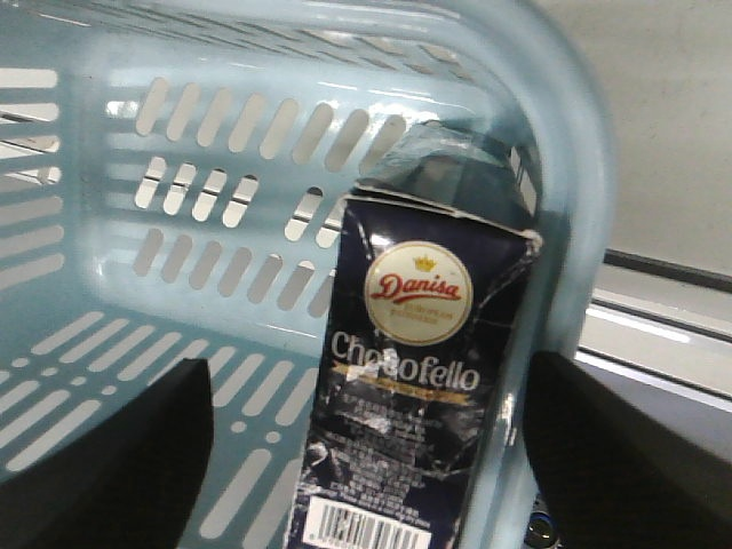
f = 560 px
The lateral move that lines the hand up with the light blue basket at 166,119 is 10.3 centimeters to the left.
Depth-wise, along the approach, the light blue basket at 166,119 lies in front of the fingers by 20.6 centimeters.
The gripper's vertical error to the light blue basket at 166,119, expressed in its own frame, is 3.2 centimeters up.
